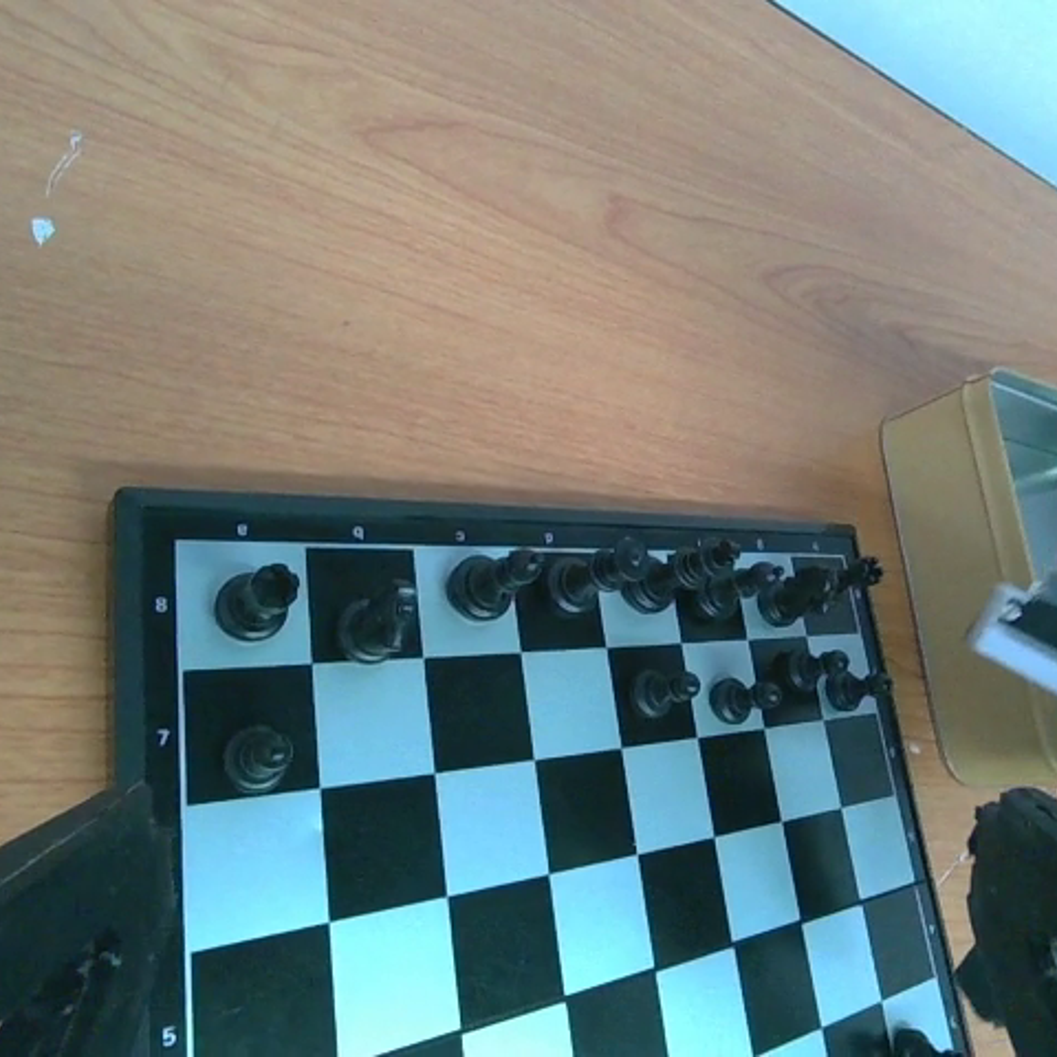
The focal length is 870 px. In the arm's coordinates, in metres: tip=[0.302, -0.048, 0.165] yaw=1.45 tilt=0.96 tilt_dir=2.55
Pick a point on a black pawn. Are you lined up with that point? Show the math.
Black pawn: pixel (254, 600)
Where the gripper would land if lowered straight down: (257, 860)
Error right in the image ≈ -0.012 m
Error up in the image ≈ 0.057 m
Image right, in the arm's axes = (cos(yaw), sin(yaw)) = (cos(1.45), sin(1.45)) = (0.121, 0.993)
Image up, in the arm's axes = (-sin(yaw), cos(yaw)) = (-0.993, 0.121)
Move = error right × image right + error up × image up = -0.012 × (0.121, 0.993) + 0.057 × (-0.993, 0.121) = (-0.058, -0.005) m
Goal = tip + move = (0.302, -0.048) + (-0.058, -0.005) = (0.244, -0.053) m
Length of the move = √((-0.058)² + (-0.005)²) = 0.058 m
Lined up (within 0.02 m)? 0.058 ≥ 0.02, so no
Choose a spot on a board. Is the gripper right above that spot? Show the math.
Board: pixel (494, 859)
Where the gripper would land if lowered straight down: (257, 860)
Error right in the image ≈ 0.064 m
Error up in the image ≈ 0.001 m
Image right, in the arm's axes = (cos(yaw), sin(yaw)) = (cos(1.45), sin(1.45)) = (0.121, 0.993)
Image up, in the arm's axes = (-sin(yaw), cos(yaw)) = (-0.993, 0.121)
Move = error right × image right + error up × image up = 0.064 × (0.121, 0.993) + 0.001 × (-0.993, 0.121) = (0.007, 0.064) m
Goal = tip + move = (0.302, -0.048) + (0.007, 0.064) = (0.309, 0.016) m
Length of the move = √(0.007² + 0.064²) = 0.064 m
Lined up (within 0.02 m)? 0.064 ≥ 0.02, so no
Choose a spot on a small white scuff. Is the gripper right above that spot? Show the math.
Small white scuff: pixel (73, 142)
Where the gripper would land if lowered straight down: (257, 860)
Error right in the image ≈ -0.075 m
Error up in the image ≈ 0.193 m
Image right, in the arm's axes = (cos(yaw), sin(yaw)) = (cos(1.45), sin(1.45)) = (0.121, 0.993)
Image up, in the arm's axes = (-sin(yaw), cos(yaw)) = (-0.993, 0.121)
Move = error right × image right + error up × image up = -0.075 × (0.121, 0.993) + 0.193 × (-0.993, 0.121) = (-0.201, -0.051) m
Goal = tip + move = (0.302, -0.048) + (-0.201, -0.051) = (0.101, -0.099) m
Length of the move = √((-0.201)² + (-0.051)²) = 0.207 m
Lined up (within 0.02 m)? 0.207 ≥ 0.02, so no
